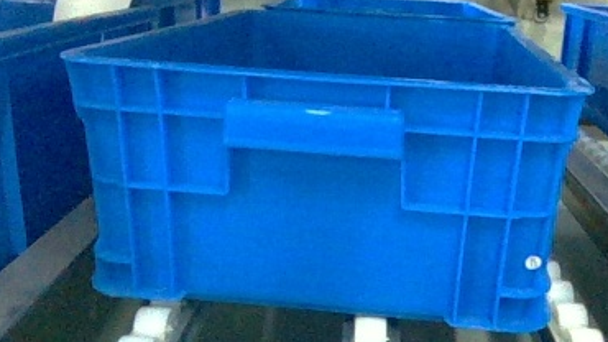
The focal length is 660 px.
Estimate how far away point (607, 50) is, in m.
0.973
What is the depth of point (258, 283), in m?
0.430
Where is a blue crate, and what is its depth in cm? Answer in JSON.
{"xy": [278, 168], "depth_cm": 39.3}
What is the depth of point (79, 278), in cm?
45.2
